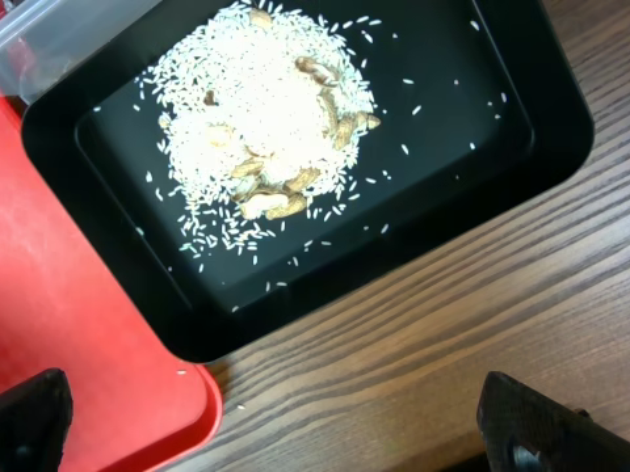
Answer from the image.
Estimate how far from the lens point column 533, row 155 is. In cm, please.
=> 26.3 cm.
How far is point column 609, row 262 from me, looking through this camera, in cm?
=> 28.8 cm.
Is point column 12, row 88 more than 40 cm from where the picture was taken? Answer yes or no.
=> No.
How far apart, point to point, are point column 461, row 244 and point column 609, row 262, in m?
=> 0.094 m.
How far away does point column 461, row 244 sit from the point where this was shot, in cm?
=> 28.5 cm.
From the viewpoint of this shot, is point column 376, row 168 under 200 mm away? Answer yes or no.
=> No.
